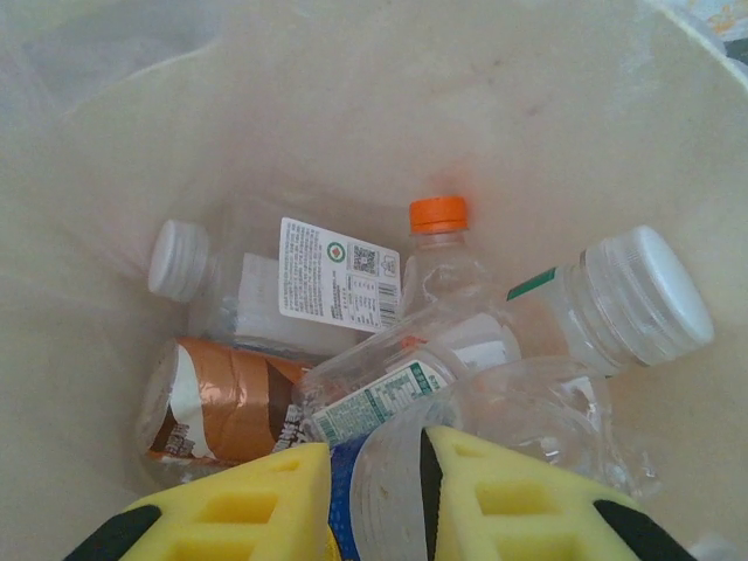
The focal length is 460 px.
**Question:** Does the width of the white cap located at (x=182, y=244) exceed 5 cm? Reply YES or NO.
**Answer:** NO

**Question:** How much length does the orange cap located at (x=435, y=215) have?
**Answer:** 2.8 cm.

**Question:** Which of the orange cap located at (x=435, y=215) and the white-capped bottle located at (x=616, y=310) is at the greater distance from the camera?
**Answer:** Farther: the orange cap

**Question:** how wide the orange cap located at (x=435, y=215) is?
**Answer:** Just about 1.7 cm.

